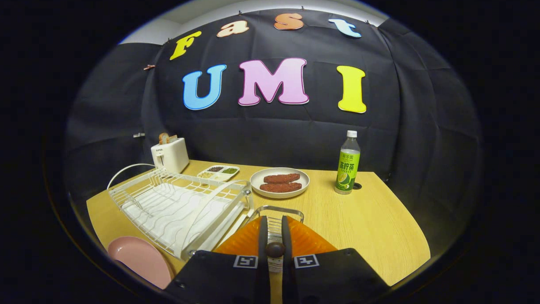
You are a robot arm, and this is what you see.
1. Of the spot at 308,71 and the spot at 297,225, which lies nearer to the camera?
a: the spot at 308,71
b: the spot at 297,225
b
2. Where along the depth axis is the tabletop at 365,224, counting from the camera?
a: 22.8 centimeters
b: 46.6 centimeters
a
3. How much distance separates the camera from the dish rack at 179,206?
a: 32.0 centimeters
b: 22.7 centimeters
a
4. how far is the tabletop at 365,224 from the dish rack at 179,206 in real life
a: 47.5 centimeters
b: 23.4 centimeters
a
5. I want to know how far the spot at 349,171 is from the camera.
a: 37.1 centimeters
b: 18.9 centimeters
c: 51.9 centimeters
d: 26.5 centimeters
a
